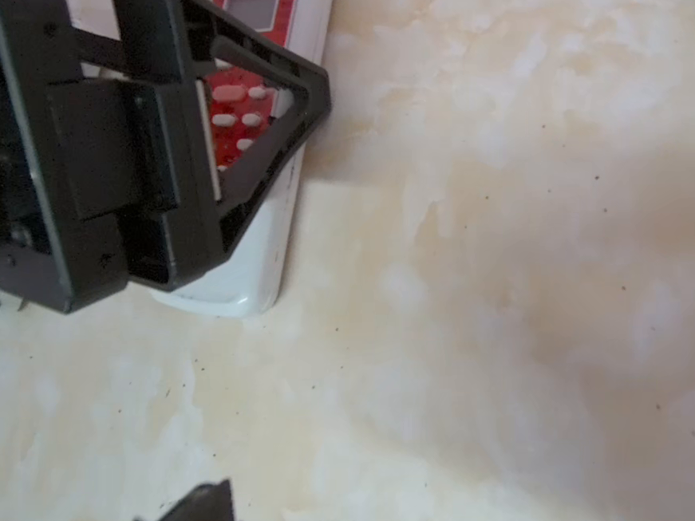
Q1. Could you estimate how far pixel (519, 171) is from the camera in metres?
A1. The z-distance from the camera to pixel (519, 171) is 0.156 m.

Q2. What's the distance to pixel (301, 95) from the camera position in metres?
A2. The estimated depth of pixel (301, 95) from the camera is 0.185 m.

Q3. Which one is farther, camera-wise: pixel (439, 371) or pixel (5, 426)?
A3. Between pixel (439, 371) and pixel (5, 426), the greater distance from the camera belongs to pixel (5, 426).

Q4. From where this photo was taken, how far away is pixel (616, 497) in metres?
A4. The distance between the lens and pixel (616, 497) is 0.130 m.

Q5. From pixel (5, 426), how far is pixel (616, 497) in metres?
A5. The segment joining pixel (5, 426) and pixel (616, 497) has a length of 0.259 m.

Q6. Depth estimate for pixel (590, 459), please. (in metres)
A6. Along the camera's viewing axis, pixel (590, 459) is 0.135 m out.

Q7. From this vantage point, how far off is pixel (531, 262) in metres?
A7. The camera sees pixel (531, 262) at a depth of 0.150 m.

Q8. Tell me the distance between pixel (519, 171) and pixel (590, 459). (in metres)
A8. The actual distance between pixel (519, 171) and pixel (590, 459) is close to 0.078 m.

